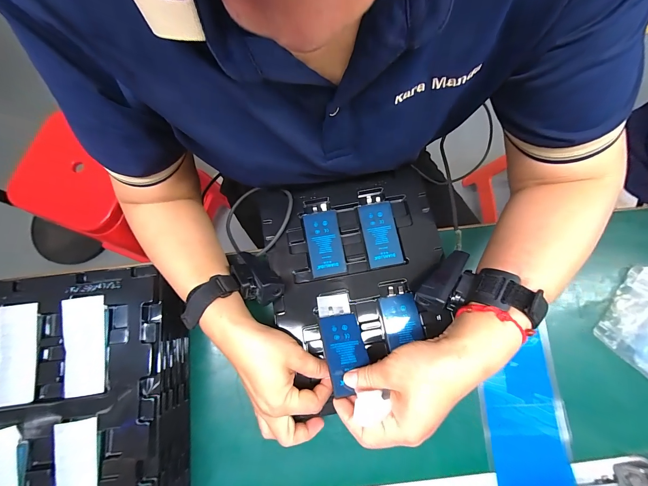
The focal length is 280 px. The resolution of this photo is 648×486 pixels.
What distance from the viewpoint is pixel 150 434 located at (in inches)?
11.00

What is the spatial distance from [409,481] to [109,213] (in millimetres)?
822

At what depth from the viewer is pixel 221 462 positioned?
0.333m

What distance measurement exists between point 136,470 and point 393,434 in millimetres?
247

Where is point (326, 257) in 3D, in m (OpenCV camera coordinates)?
(0.003, 0.019, 0.359)

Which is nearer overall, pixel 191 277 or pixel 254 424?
pixel 191 277

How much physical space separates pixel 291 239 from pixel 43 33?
0.262 meters

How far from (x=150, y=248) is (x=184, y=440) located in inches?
8.94

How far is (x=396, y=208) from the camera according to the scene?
376mm

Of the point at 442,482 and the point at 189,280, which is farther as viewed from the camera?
the point at 442,482

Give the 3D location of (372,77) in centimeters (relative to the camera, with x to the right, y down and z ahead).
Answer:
(3.4, -11.4, 19.5)

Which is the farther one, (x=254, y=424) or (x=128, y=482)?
(x=254, y=424)

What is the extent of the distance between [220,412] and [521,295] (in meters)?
0.358

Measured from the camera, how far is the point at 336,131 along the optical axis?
0.843 ft

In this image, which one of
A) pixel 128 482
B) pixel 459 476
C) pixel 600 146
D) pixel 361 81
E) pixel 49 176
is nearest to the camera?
pixel 361 81

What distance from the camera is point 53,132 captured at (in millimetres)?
734

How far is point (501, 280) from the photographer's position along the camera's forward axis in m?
0.244

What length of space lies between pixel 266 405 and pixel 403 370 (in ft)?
0.430

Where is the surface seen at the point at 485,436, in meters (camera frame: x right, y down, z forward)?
(0.194, 0.232, 0.337)

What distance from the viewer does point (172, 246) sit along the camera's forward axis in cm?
31.7

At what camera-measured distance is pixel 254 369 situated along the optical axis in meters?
0.265

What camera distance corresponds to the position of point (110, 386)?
294 millimetres

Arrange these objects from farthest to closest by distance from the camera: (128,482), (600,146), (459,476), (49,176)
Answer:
(49,176) → (459,476) → (128,482) → (600,146)
